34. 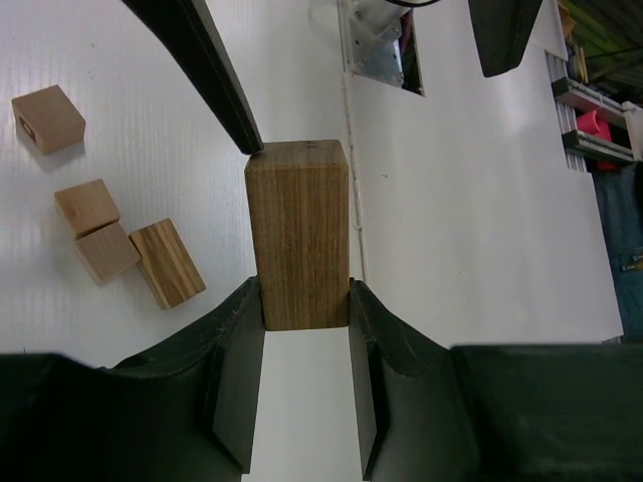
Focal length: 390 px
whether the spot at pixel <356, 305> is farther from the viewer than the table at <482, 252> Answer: no
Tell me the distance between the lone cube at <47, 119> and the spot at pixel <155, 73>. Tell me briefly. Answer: approx 10 cm
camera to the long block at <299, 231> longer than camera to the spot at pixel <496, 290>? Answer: no
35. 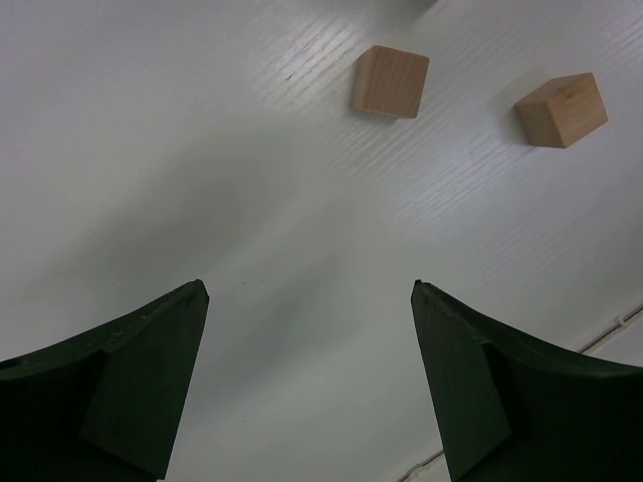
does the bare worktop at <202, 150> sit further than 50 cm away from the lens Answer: no
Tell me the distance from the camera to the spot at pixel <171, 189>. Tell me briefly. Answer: Approximately 22 cm.
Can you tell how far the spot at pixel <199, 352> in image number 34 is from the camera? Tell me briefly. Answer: Close to 8 cm.
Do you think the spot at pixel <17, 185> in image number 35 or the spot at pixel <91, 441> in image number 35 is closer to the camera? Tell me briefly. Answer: That's the spot at pixel <91, 441> in image number 35.
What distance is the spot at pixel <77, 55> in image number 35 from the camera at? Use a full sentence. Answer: The spot at pixel <77, 55> in image number 35 sits about 20 cm away.
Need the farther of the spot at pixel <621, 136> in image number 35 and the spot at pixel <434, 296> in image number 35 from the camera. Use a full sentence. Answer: The spot at pixel <621, 136> in image number 35 is further away.
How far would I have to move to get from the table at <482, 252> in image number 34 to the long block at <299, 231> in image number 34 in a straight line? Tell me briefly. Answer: Around 46 cm, point to point.
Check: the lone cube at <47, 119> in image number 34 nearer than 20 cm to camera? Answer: no
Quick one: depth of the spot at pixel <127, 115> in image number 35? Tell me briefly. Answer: It's roughly 21 cm from the lens.
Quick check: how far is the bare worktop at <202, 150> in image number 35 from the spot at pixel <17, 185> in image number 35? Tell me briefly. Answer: It's about 10 cm.
